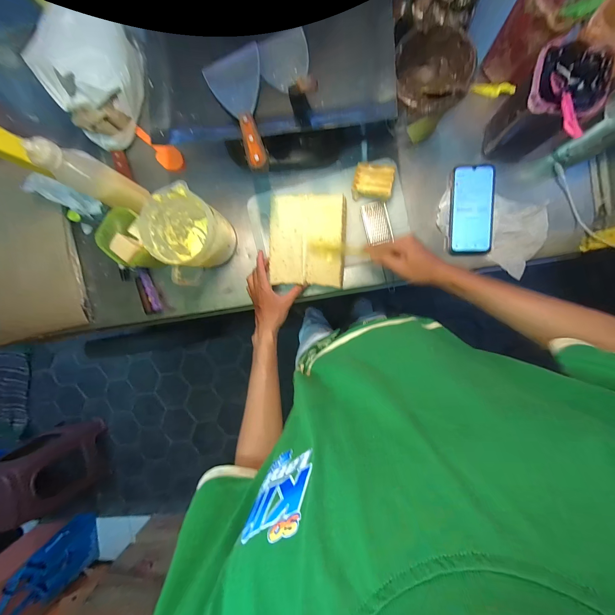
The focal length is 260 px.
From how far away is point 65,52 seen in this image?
1.465 feet

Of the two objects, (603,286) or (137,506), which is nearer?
(603,286)

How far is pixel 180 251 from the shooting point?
56.4 cm

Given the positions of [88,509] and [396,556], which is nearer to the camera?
[396,556]

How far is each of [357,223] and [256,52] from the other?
1.072ft

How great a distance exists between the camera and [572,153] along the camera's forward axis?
490mm

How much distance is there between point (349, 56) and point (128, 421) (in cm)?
194.6

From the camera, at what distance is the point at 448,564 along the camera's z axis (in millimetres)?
131

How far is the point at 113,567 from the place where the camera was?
1.247 metres

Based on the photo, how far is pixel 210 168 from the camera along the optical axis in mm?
562

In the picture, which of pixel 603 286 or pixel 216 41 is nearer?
pixel 216 41

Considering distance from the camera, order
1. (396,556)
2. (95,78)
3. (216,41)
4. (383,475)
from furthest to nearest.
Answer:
(95,78), (216,41), (383,475), (396,556)

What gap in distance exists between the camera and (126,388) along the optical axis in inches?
59.91

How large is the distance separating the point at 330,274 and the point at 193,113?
35.9 cm

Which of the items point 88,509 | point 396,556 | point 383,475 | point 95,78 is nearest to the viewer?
point 396,556

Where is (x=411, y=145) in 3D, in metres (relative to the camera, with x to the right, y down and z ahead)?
(0.215, -0.336, 0.548)

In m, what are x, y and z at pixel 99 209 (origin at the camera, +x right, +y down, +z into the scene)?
(-0.483, -0.227, 0.611)

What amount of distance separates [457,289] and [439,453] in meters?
0.312

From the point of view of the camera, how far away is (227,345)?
1470 millimetres

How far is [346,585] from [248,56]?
63.6 cm

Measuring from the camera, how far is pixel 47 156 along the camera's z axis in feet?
1.323

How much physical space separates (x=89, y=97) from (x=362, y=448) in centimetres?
73.8

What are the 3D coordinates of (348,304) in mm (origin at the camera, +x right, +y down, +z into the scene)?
(197, -12, 1270)
